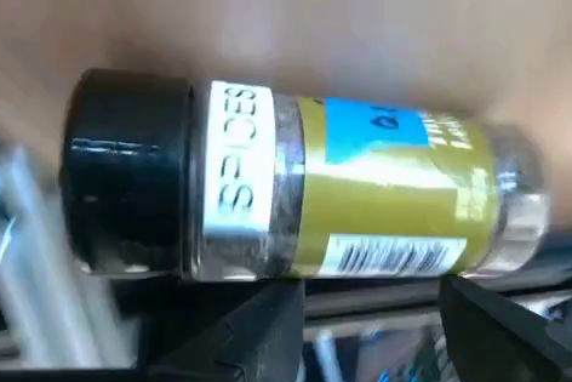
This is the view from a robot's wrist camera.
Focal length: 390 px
How wide does the hand have to open to take the small jar, in mm? Format: JSON Answer: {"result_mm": 41}
Depth to the dark lid, please. In mm, please. Format: JSON Answer: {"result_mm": 72}
Please estimate the real-world length of the small jar, taking its longest visible dimension. In mm, please. Format: JSON Answer: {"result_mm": 107}
I'd like the real length of the dark lid, please. In mm, please. Format: JSON Answer: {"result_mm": 40}
